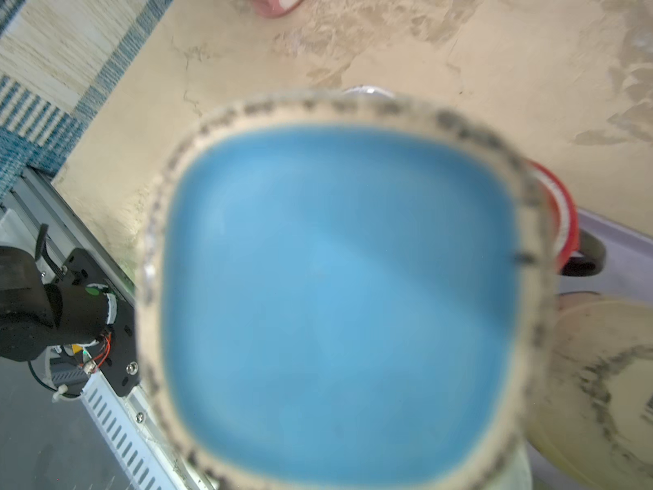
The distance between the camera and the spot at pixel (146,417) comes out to eleven inches.
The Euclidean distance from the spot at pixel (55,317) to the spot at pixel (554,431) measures sixteen inches.
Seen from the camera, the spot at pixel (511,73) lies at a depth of eleven inches.
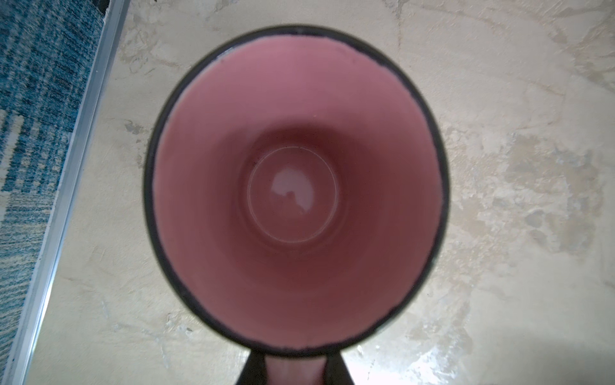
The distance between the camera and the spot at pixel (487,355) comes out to six inches.
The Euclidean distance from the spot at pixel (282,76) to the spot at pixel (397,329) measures seven inches.
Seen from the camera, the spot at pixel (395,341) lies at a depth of seven inches.
